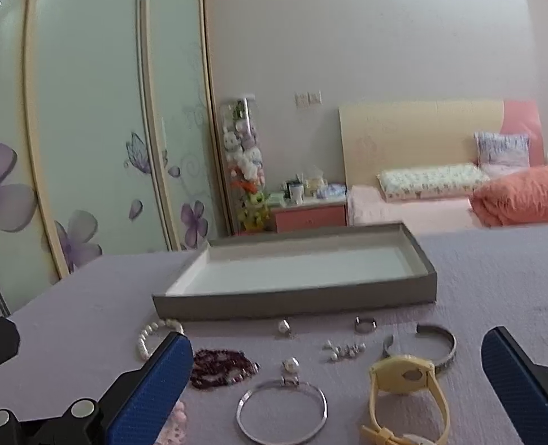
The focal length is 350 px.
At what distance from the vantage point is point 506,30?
1.826m

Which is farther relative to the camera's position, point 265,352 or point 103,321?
point 103,321

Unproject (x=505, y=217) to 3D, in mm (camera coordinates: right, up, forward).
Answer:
(859, 26, 1096)

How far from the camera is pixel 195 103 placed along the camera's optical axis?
2.143 meters

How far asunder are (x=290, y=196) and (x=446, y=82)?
1.343 meters

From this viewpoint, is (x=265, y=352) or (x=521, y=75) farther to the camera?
(x=521, y=75)

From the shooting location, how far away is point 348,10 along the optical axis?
2.055m

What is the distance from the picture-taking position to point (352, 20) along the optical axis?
2069mm

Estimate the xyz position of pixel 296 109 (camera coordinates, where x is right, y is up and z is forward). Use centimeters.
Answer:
(13.5, 77.7, 231.1)

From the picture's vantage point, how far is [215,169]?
243.3 cm

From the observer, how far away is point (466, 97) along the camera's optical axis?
6.691ft

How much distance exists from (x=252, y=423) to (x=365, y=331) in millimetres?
144

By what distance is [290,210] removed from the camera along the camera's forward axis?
2150 millimetres

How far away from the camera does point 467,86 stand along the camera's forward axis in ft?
6.611

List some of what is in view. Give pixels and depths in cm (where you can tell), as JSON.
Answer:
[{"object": "ring", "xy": [364, 324]}, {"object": "silver cuff", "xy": [423, 346], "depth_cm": 27.2}, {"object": "yellow watch", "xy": [408, 405], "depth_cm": 21.2}, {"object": "bangle", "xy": [281, 412]}, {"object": "empty grey tray", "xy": [294, 304], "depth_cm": 36.1}]

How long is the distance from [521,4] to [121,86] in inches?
106.64

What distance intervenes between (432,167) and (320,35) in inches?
46.98

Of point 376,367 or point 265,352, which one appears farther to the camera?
point 265,352
